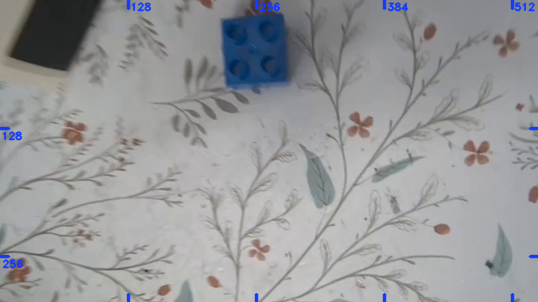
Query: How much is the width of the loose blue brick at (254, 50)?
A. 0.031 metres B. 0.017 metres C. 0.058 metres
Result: A
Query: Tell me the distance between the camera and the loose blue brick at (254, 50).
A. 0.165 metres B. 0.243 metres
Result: A
